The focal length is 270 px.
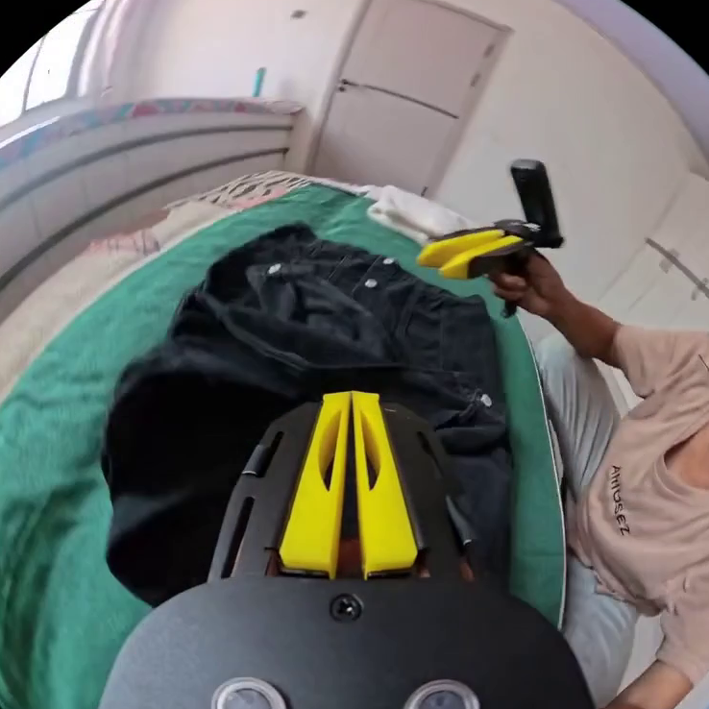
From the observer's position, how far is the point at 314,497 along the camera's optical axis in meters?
0.070

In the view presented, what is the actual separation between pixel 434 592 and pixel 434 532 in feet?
0.066

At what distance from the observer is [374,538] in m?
0.059

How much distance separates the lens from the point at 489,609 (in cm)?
3.6

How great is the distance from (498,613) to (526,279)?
338 millimetres

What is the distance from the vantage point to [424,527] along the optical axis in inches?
2.42

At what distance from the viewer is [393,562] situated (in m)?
0.053

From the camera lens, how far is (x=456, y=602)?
0.038 metres

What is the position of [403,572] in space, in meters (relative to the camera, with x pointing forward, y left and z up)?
(0.052, -0.013, -0.054)

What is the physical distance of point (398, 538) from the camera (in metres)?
0.059

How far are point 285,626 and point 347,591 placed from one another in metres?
0.015

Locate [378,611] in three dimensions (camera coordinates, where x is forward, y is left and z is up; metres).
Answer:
(0.037, -0.005, -0.050)

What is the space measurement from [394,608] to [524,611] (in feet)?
0.102

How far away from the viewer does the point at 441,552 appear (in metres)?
0.054

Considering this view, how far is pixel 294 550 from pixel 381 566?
0.075ft

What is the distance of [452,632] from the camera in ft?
0.105

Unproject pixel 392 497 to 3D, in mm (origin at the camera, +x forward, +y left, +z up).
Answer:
(71, -11, -41)
